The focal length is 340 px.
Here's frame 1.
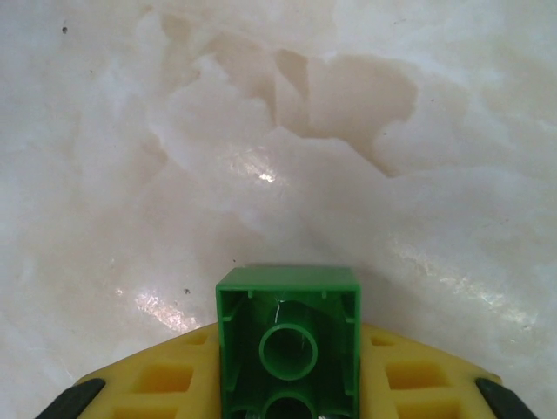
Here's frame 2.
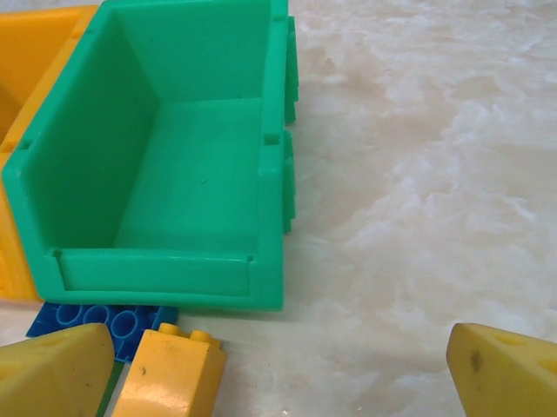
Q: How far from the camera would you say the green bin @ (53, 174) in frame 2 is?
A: Approximately 6 inches.
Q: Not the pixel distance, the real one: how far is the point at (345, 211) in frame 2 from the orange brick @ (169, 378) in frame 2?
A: That's roughly 5 inches.
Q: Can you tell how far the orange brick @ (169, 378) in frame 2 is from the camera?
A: Estimated at 6 inches.
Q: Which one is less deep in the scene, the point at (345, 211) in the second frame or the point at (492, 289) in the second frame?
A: Pretty sure it's the point at (492, 289) in the second frame.
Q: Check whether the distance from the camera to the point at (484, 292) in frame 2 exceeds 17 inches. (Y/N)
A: N
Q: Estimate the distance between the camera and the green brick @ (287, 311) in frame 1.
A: The depth is 3 inches.
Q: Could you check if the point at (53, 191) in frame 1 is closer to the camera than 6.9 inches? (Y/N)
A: Y
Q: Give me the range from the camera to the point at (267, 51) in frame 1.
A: It's about 4 inches away.
